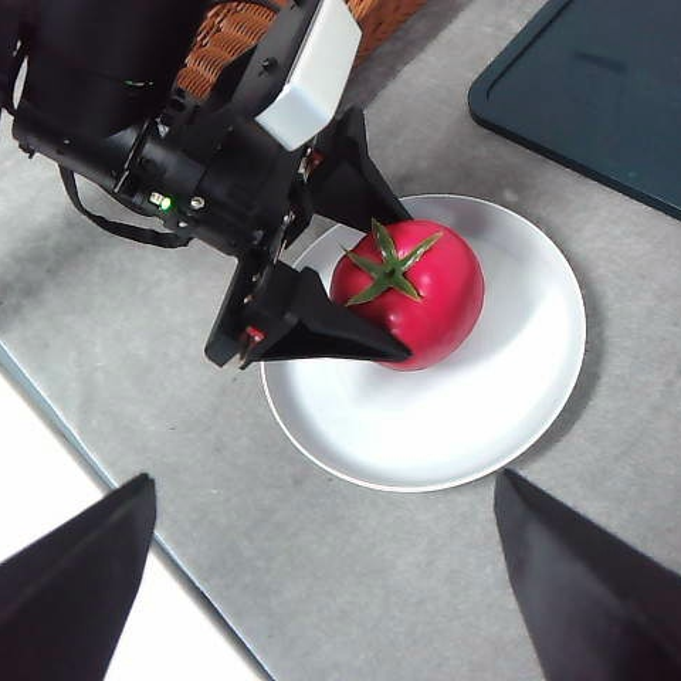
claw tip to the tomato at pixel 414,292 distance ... 19.8 centimetres
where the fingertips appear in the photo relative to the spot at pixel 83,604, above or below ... Above
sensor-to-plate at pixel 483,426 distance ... 34.4 centimetres
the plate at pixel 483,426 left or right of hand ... Right
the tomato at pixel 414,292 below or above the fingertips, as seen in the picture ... Above
